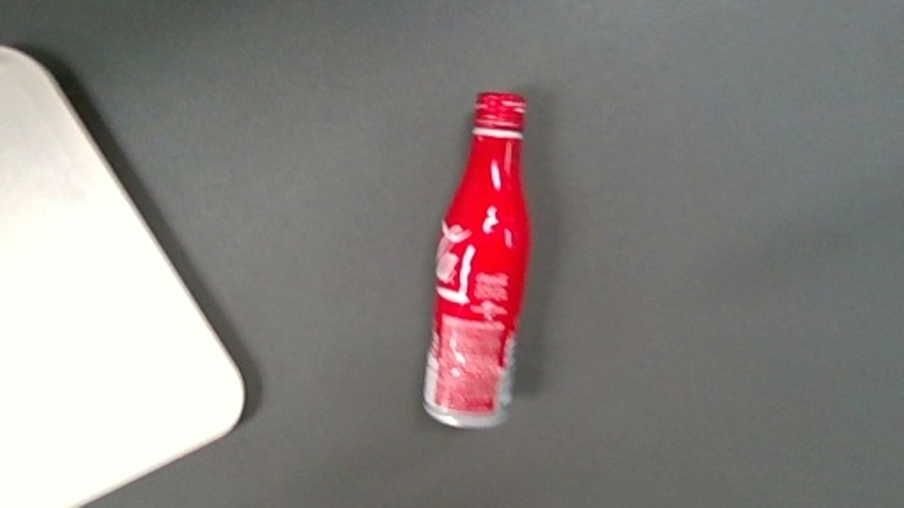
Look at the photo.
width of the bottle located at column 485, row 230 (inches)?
Something like 2.0 inches.
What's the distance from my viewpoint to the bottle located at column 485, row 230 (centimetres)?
37.2 centimetres.
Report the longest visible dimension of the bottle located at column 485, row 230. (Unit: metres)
0.187 metres.
